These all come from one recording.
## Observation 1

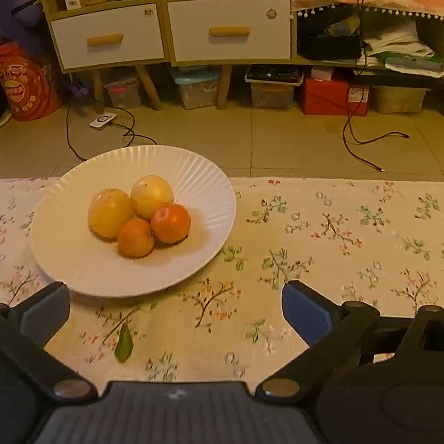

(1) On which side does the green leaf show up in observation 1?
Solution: left
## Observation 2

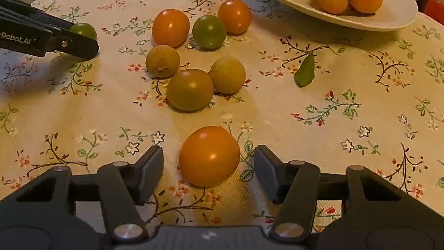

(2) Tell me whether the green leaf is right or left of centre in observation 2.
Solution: right
